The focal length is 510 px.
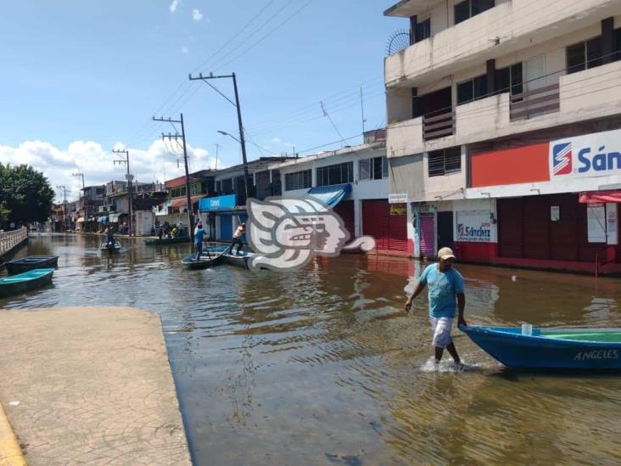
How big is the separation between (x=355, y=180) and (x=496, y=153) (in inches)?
436

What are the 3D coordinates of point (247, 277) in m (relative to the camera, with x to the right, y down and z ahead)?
(-2.29, 1.60, 18.42)

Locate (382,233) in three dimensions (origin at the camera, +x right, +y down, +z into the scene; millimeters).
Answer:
(3896, 46, 27641)

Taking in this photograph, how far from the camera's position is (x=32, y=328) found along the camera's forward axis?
9.16 metres

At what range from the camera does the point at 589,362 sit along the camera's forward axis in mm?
6641

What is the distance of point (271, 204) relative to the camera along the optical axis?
37.7 metres

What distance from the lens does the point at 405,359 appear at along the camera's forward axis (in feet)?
25.1

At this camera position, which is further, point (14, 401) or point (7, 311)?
point (7, 311)

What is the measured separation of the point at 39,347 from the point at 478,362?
6.51 meters

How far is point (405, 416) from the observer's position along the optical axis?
552cm

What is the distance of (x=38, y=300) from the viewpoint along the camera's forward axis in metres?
14.4

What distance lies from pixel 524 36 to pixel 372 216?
12650 millimetres

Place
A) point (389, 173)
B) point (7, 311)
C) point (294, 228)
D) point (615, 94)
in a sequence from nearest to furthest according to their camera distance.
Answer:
1. point (7, 311)
2. point (615, 94)
3. point (389, 173)
4. point (294, 228)

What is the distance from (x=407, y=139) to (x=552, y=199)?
7611mm

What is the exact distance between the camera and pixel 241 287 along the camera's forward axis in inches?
621

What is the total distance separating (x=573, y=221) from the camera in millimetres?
17953

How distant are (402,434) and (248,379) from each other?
253cm

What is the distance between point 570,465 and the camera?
4383 mm

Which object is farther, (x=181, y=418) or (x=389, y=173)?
(x=389, y=173)

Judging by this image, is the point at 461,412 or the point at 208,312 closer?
the point at 461,412

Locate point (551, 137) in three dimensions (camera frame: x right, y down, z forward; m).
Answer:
(8.54, -3.40, 18.06)

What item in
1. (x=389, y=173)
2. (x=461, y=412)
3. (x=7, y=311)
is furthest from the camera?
(x=389, y=173)

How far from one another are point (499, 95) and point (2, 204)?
37993 mm
